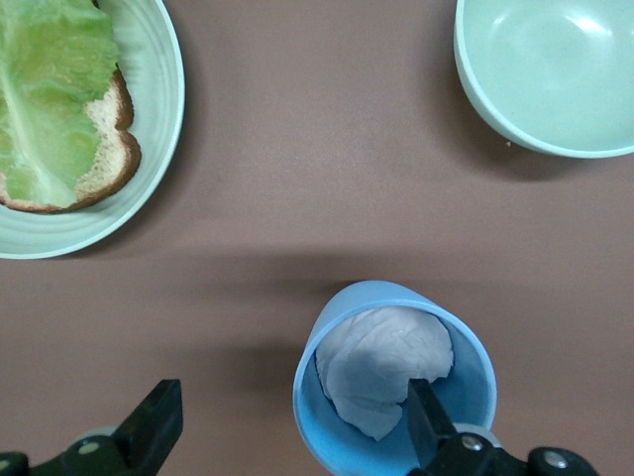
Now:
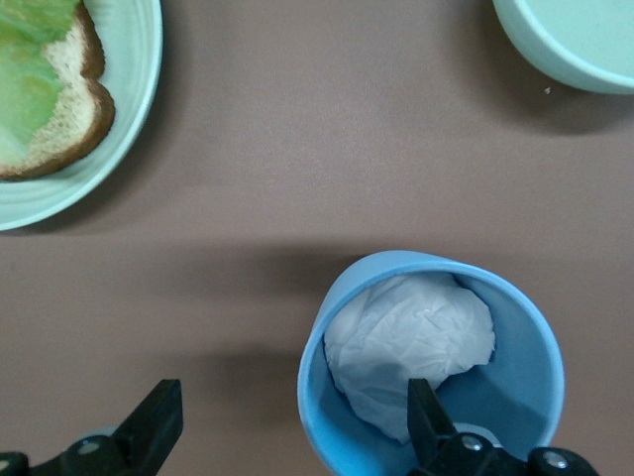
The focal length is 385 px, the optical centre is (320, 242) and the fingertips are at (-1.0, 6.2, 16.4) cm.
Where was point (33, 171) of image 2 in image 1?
[71, 206]
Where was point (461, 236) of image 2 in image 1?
[435, 266]
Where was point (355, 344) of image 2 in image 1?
[341, 359]
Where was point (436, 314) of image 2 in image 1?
[408, 335]
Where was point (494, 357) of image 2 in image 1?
[452, 371]
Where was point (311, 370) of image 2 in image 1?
[304, 380]
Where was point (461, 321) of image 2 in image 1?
[428, 341]
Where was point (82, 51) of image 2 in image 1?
[117, 108]
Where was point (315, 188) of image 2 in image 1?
[310, 223]
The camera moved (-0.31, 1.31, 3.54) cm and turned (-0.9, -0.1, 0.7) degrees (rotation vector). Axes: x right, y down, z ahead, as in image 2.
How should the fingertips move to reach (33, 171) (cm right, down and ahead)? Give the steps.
Match in image 1: (71, 206)
Lens distortion: small
Corrected for the turn = (71, 206) rotated by (0.9, 0.1, -0.7) degrees = (71, 203)
Shift in x = 71 - 33 = 38 px
Pixels from centre = 71 - 320 = -249 px
Depth = (focal length · move right - pixels from centre · move ahead) / shift = (385 · (-0.31) - (-249) · 3.54) / 38 = (-119.35 - (-881.46)) / 38 = 762.11 / 38 = 20.1 cm
Right of the camera ≈ -15.2 cm
Down from the camera ≈ -3.8 cm
Offset = (right, down, depth) - fingertips = (-15.2, -3.8, 20.1) - (-1.0, 6.2, 16.4) = (-14.2, -10.0, 3.7) cm
Is that point where the fingertips would close? no
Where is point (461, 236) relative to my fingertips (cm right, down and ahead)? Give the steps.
Match in image 1: (435, 266)
Lens distortion: small
Corrected for the turn = (435, 266) rotated by (0.9, 0.1, -0.7) degrees = (436, 259)
Shift in x = 436 - 461 = -25 px
Pixels from centre = 436 - 320 = 116 px
Depth = (focal length · move right - pixels from centre · move ahead) / shift = (385 · (-0.31) - 116 · 3.54) / (-25) = (-119.35 - 410.64) / (-25) = -529.99 / (-25) = 21.2 cm
Right of the camera = (x - centre x) · depth / focal length = (461 - 320) · 21.2 / 385 = 7.8 cm
Down from the camera = (y - centre y) · depth / focal length = (236 - 242) · 21.2 / 385 = -0.3 cm
Offset = (right, down, depth) - fingertips = (7.8, -0.3, 21.2) - (-1.0, 6.2, 16.4) = (8.8, -6.5, 4.8) cm
Is that point where the fingertips would close? no
